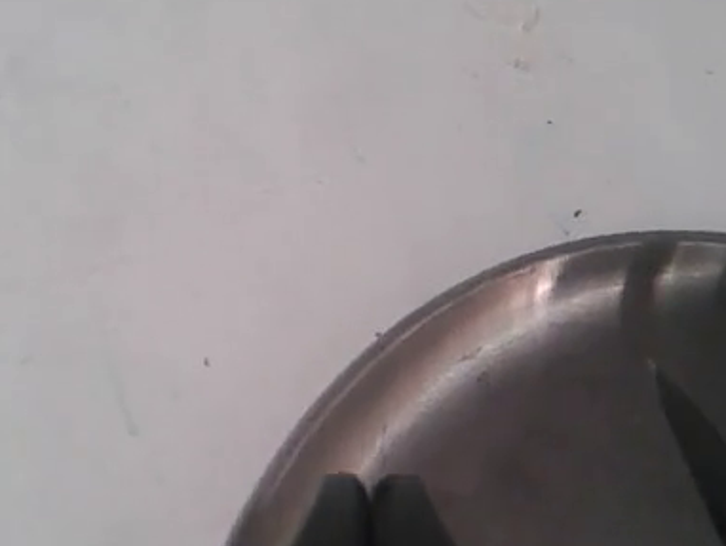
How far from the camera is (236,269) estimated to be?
0.224m

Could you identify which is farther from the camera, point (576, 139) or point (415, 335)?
point (576, 139)

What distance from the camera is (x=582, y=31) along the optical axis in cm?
28.3

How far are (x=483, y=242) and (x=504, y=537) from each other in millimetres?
75

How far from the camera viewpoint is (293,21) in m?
0.263

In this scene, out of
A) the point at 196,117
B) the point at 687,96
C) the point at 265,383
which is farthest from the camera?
the point at 687,96

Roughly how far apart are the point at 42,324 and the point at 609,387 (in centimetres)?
13.4

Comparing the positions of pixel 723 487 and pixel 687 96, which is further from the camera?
pixel 687 96

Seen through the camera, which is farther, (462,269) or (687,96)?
(687,96)

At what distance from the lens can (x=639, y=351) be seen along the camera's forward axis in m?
0.235

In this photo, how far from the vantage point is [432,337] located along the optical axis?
0.225 metres

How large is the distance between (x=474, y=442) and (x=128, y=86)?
126 millimetres

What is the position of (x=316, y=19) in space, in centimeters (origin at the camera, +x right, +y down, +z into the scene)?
(-1.3, -7.1, 26.5)

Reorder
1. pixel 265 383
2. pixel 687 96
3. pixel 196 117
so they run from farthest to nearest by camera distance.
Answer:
pixel 687 96 → pixel 196 117 → pixel 265 383

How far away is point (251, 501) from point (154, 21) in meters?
0.133

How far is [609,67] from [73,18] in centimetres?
15.2

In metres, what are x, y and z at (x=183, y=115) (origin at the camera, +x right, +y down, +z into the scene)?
(-0.046, -0.041, 0.242)

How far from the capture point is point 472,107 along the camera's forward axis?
261 mm

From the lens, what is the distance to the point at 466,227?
0.243 m

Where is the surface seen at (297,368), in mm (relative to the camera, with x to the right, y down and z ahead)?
(-15, 22, 215)

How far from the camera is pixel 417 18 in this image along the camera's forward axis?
0.893 ft

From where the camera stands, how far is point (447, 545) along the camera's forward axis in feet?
0.316

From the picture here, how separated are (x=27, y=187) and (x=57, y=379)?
50mm
